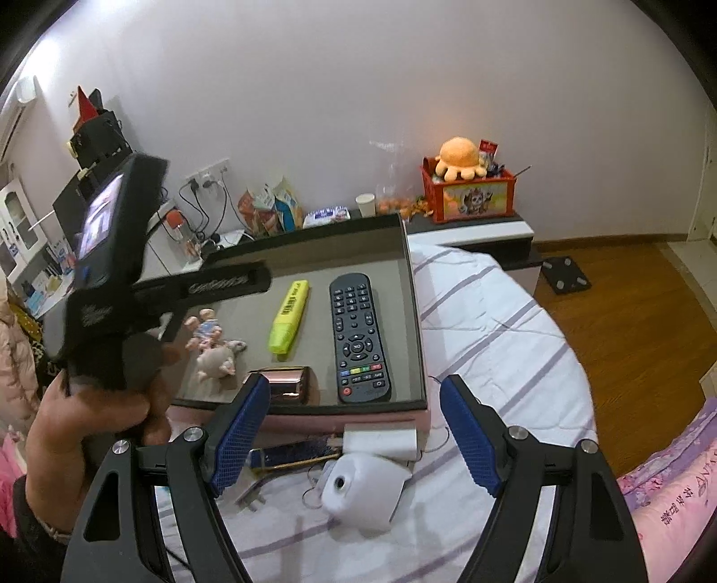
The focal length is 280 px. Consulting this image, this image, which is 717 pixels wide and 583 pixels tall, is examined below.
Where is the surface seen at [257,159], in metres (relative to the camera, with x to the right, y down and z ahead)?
(-0.401, -0.615, 0.978)

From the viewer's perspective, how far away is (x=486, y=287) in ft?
0.913

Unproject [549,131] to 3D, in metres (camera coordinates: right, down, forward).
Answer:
(0.863, -0.779, 0.803)

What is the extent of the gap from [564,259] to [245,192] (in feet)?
5.465

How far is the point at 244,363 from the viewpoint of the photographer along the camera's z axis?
0.932ft

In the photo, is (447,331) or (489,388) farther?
(447,331)

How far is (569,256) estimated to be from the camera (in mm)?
1199

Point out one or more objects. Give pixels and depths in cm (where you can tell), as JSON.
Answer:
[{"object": "pink quilt", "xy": [672, 493]}, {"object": "white block", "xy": [381, 441], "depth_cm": 16.8}]

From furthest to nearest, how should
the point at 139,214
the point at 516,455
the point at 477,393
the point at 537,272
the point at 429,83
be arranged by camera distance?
the point at 537,272 > the point at 429,83 > the point at 477,393 > the point at 139,214 > the point at 516,455

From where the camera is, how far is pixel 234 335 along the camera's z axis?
1.047 ft

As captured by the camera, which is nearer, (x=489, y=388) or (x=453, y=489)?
(x=453, y=489)

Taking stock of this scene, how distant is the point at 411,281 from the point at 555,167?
1298 mm

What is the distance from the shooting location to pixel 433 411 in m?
0.207

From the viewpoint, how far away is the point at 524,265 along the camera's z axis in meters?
0.891

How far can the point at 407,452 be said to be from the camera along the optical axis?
6.44 inches

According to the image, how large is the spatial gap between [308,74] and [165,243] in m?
0.929

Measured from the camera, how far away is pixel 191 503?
1.78 inches

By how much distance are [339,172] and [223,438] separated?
3.691ft
